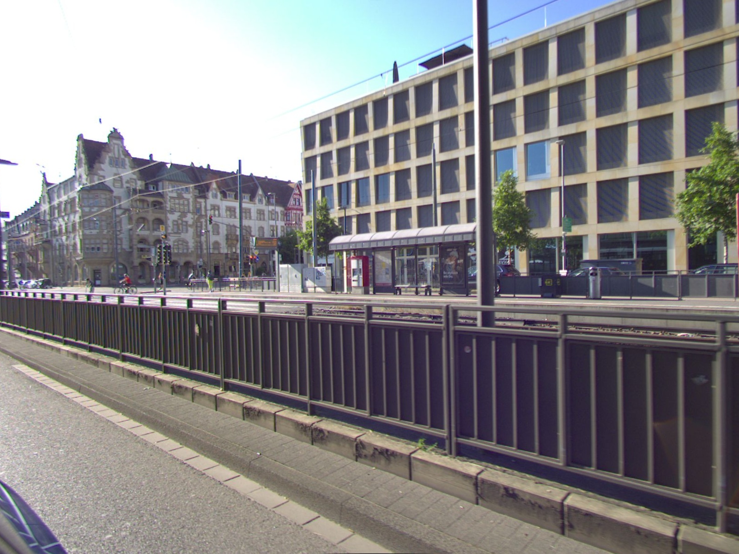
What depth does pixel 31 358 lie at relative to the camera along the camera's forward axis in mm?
8336

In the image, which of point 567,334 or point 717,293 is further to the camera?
point 717,293

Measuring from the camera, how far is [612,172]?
3211 cm

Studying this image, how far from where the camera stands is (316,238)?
42308 mm

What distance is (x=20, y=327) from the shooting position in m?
11.0

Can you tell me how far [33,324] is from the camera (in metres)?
10.1

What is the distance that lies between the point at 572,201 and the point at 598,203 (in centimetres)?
191

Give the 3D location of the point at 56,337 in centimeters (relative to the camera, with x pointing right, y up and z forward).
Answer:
(-592, -111, 887)

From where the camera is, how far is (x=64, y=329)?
8.56m

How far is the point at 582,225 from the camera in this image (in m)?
33.9

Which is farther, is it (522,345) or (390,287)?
(390,287)

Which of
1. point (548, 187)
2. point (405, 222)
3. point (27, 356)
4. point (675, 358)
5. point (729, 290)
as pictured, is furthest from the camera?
point (405, 222)

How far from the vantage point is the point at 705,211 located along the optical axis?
22.0m

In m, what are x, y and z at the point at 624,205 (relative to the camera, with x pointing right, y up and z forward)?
(17.89, 4.90, 31.93)

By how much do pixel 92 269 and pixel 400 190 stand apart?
2240 inches

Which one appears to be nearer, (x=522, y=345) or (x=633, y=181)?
(x=522, y=345)

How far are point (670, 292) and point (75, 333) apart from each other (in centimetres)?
1637

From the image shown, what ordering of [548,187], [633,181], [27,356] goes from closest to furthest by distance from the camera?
[27,356]
[633,181]
[548,187]

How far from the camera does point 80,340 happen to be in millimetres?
8013

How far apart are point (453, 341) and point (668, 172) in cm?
3073

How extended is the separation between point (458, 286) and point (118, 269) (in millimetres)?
73487

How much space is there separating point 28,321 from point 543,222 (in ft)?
110

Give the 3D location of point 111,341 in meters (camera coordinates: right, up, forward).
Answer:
(-3.86, -0.94, 7.00)
